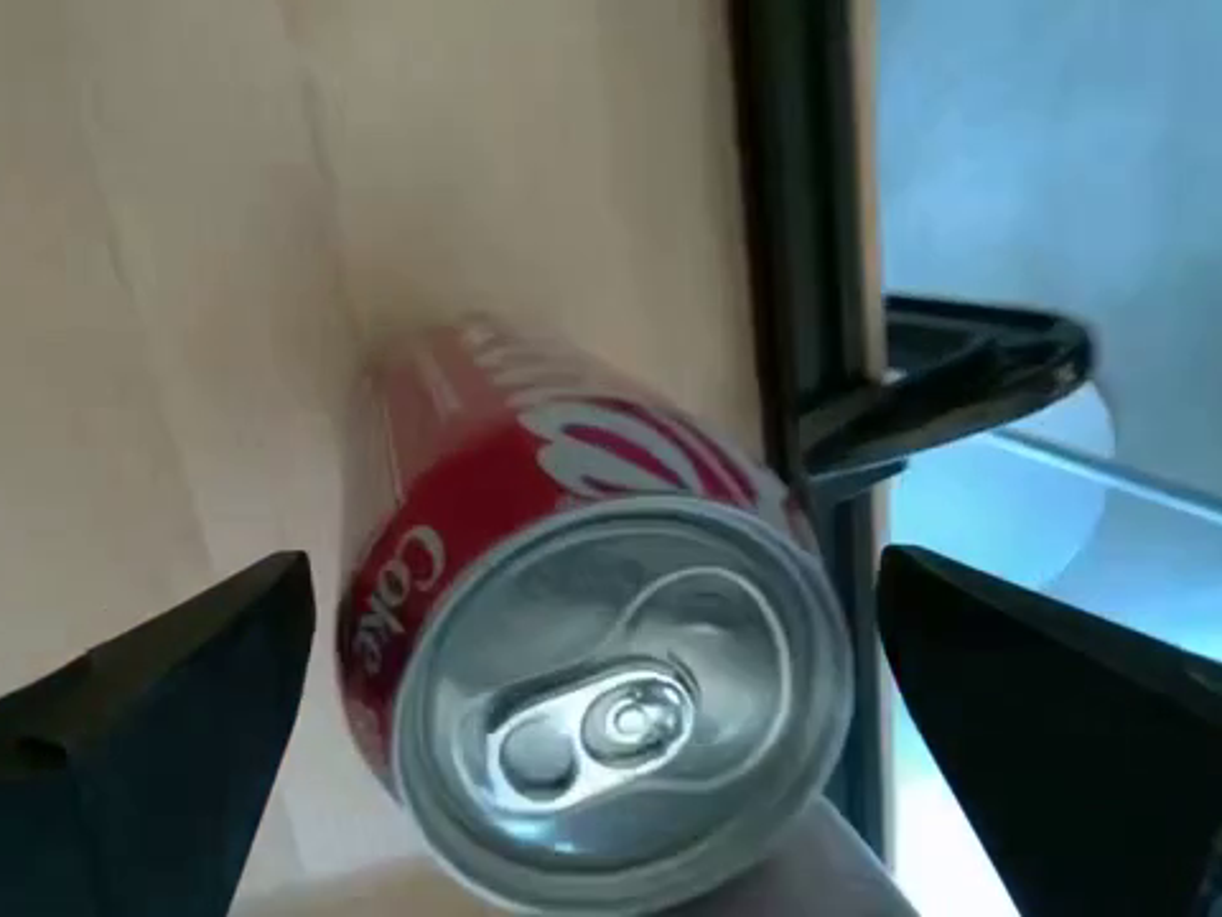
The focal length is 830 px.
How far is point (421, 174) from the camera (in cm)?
19.1
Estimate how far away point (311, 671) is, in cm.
21.9
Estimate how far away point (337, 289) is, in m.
0.20
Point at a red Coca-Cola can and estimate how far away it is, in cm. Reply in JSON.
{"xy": [596, 640], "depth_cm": 9.3}
